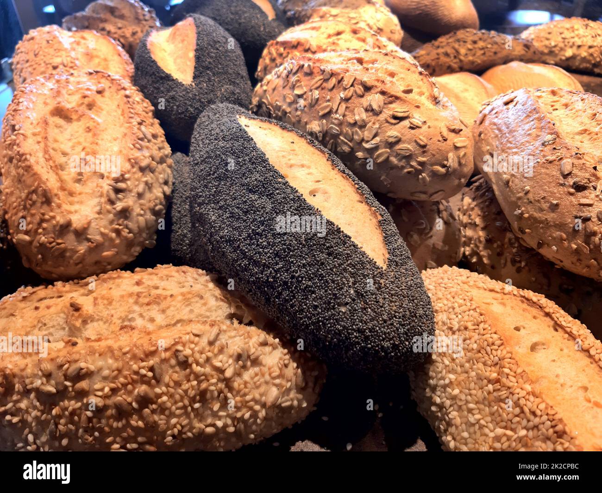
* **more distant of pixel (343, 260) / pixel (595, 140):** Pixel (595, 140).
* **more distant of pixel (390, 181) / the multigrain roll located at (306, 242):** Pixel (390, 181).
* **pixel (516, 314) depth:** 25.2 cm.
